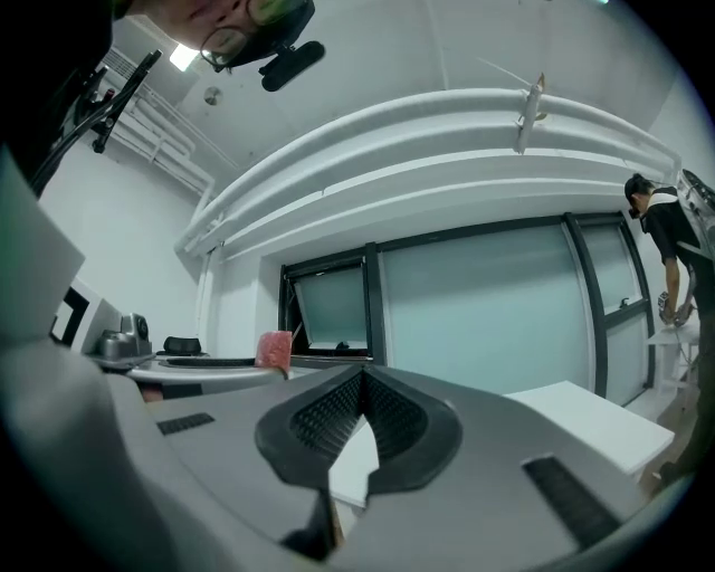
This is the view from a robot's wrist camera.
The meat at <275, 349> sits 4.4 in from the camera.
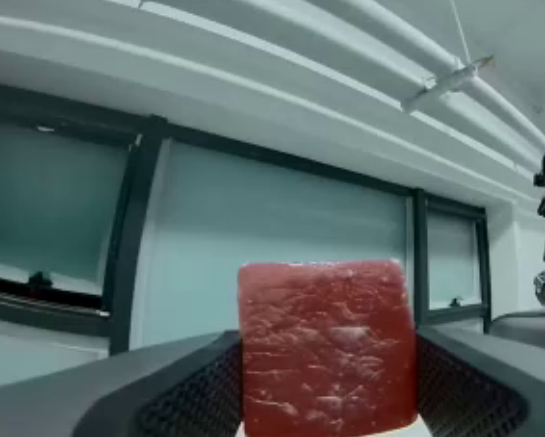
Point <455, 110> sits 48.0 in from the camera.
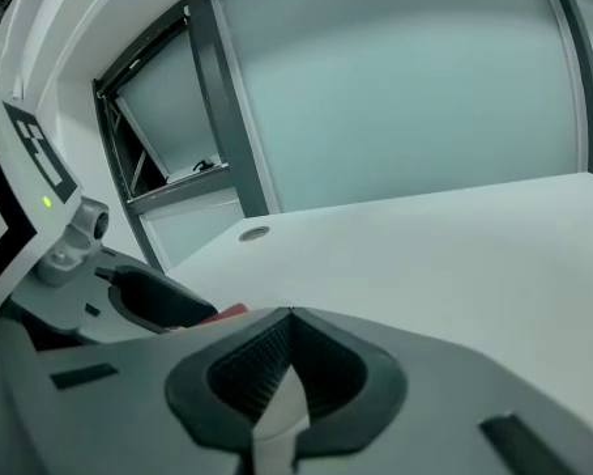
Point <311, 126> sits 26.4 in from the camera.
